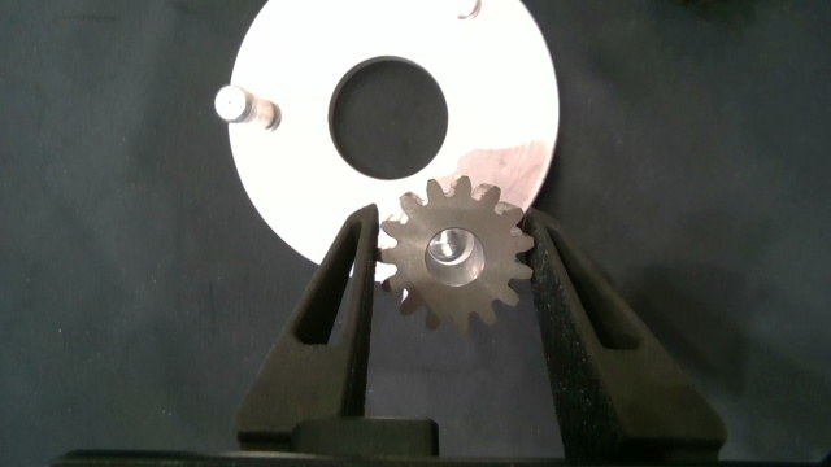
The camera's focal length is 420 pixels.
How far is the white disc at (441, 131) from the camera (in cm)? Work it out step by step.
Real span: about 13.5 cm
Edges: (230, 131), (556, 131)
Span in the image = 556 - 230 = 326 px
Distance = focal length * real span / span in the image = 420 * 13.5 / 326 = 17.4 cm
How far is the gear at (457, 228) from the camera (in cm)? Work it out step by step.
Real span: about 3.6 cm
Edges: (453, 320), (460, 178)
Span in the image = sqrt((460 - 453)^2 + (320 - 178)^2) = 142 px
Distance = focal length * real span / span in the image = 420 * 3.6 / 142 = 10.6 cm
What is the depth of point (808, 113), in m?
0.170
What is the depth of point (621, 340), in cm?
8.2
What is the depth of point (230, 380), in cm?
20.1
